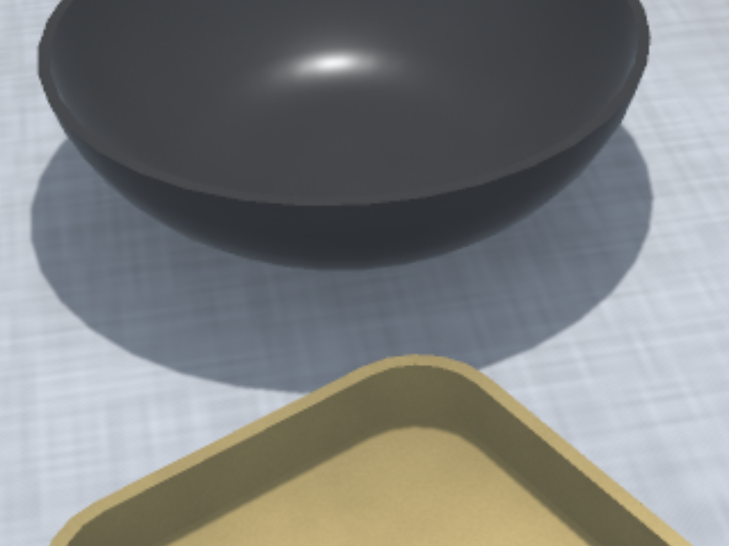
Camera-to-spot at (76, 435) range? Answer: ~38.4 cm.
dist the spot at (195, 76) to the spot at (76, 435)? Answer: ~12.8 cm.
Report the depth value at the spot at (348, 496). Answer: ~36.2 cm.
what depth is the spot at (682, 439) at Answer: ~37.5 cm.
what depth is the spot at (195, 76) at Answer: ~47.5 cm.
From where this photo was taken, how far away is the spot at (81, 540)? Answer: ~33.8 cm.
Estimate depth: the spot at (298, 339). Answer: ~40.7 cm.
